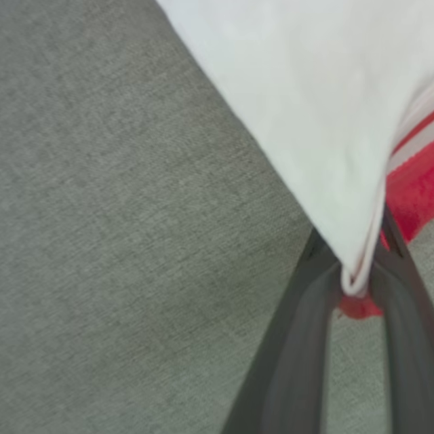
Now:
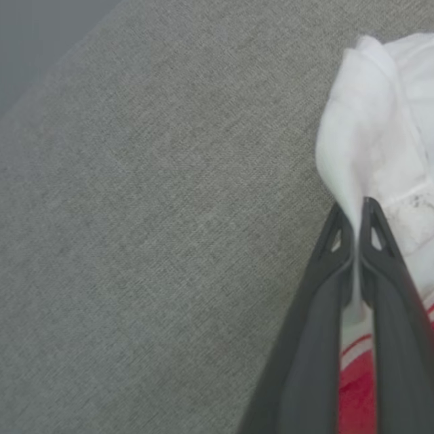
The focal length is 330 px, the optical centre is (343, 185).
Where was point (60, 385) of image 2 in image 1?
out of view
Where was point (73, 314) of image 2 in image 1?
out of view
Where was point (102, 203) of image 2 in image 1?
out of view
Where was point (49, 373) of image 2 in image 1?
out of view
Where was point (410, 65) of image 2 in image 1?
out of view
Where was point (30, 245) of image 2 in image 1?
out of view
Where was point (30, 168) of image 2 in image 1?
out of view
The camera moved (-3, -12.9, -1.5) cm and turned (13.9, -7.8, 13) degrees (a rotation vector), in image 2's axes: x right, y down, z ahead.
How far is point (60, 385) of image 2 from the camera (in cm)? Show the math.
Same point in image 1: out of view, so can't triangulate
Estimated depth ≈ 15.0 cm
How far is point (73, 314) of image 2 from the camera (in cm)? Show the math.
Same point in image 1: out of view, so can't triangulate
Estimated depth ≈ 15.4 cm
